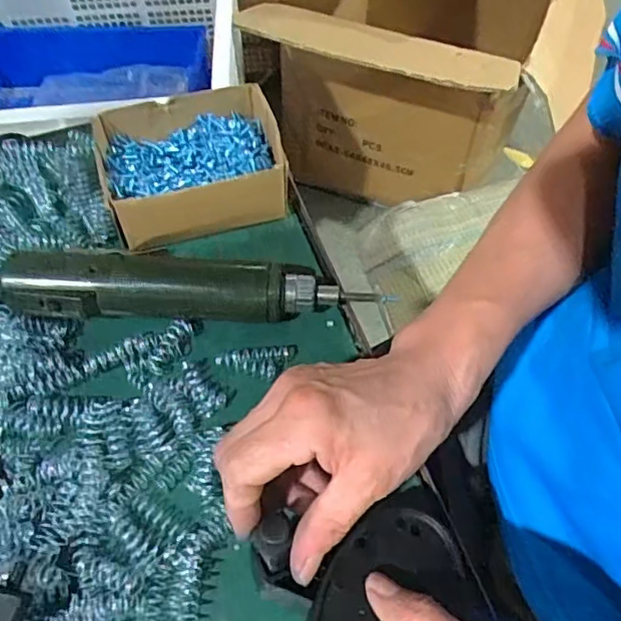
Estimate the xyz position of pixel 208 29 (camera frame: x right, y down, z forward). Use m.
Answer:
(-0.222, -0.612, 1.246)

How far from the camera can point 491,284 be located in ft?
0.978

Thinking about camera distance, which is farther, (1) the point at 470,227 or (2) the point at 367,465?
(1) the point at 470,227

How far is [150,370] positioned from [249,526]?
0.142 meters

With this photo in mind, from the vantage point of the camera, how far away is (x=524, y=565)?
0.347 m

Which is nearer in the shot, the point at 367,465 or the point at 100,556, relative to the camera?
the point at 367,465

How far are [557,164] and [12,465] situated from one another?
35.8 centimetres

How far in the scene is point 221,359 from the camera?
0.369 metres

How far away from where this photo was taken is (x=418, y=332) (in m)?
0.298

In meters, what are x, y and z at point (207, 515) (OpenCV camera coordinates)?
(-0.057, 0.113, 0.316)

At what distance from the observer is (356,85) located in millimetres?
1061

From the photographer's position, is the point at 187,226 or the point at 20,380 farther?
the point at 187,226

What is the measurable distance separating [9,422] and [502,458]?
1.001ft

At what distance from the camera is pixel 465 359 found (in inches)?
11.06

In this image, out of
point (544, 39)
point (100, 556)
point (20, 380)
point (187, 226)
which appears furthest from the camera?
point (544, 39)

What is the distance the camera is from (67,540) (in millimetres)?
306

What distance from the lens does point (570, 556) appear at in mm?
327

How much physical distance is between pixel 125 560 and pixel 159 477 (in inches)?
1.85

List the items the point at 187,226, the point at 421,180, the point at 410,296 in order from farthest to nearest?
the point at 421,180, the point at 410,296, the point at 187,226

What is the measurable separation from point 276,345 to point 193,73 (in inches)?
39.46

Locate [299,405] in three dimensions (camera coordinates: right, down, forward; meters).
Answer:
(-0.005, 0.041, 0.248)

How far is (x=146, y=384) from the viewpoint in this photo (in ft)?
1.184

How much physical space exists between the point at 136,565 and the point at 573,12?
3.970 feet
